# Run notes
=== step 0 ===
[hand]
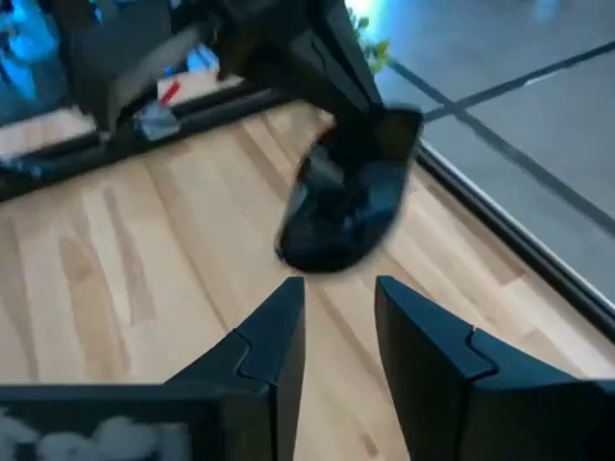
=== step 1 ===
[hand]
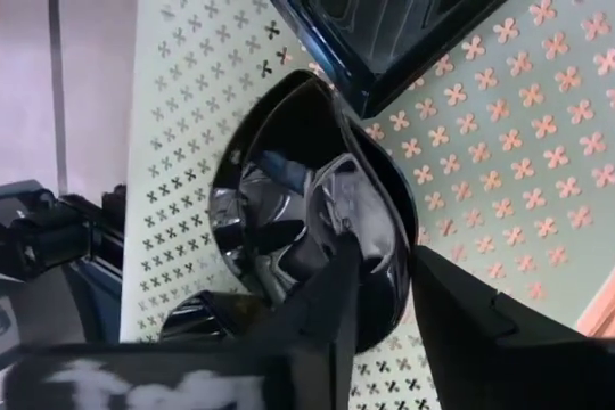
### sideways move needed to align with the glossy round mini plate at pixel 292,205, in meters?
0.033 m left

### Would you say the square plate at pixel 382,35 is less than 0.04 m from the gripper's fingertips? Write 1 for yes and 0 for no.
0

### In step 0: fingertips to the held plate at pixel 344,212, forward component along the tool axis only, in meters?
0.115 m

